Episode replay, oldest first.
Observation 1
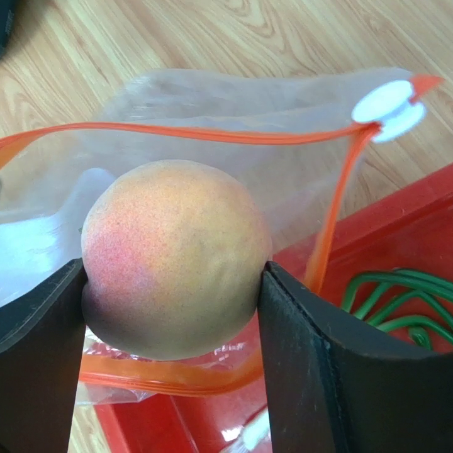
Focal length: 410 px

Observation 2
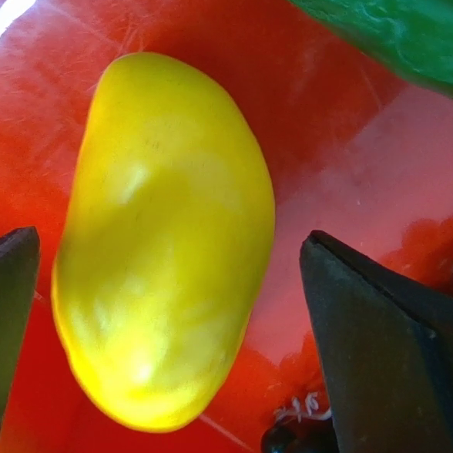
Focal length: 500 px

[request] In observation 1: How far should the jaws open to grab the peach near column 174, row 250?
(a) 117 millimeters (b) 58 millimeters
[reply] b
